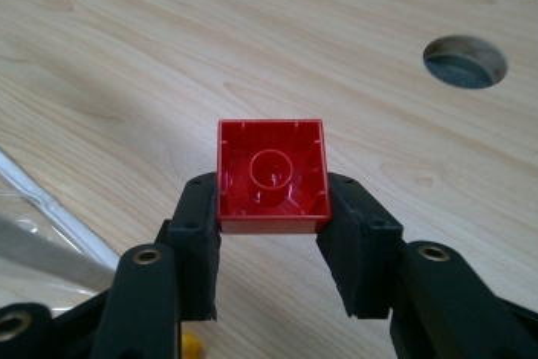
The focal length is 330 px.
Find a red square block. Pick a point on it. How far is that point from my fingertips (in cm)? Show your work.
Where the fingertips would meet: pixel (267, 195), depth ≈ 11.2 cm
Red square block: pixel (271, 171), depth ≈ 10.2 cm
Forward = object depth − fingertip depth = 10.2 − 11.2 = -1.0 cm
Right of the fingertips ≈ 0.0 cm
Down from the fingertips ≈ -0.8 cm
Straight-line distance = √(forward² + right² + down²) = √((-1.0)² + 0.0² + (-0.8)²) = 1.3 cm
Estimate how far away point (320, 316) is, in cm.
15.1
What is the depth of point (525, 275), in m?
0.15
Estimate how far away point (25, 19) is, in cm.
29.3
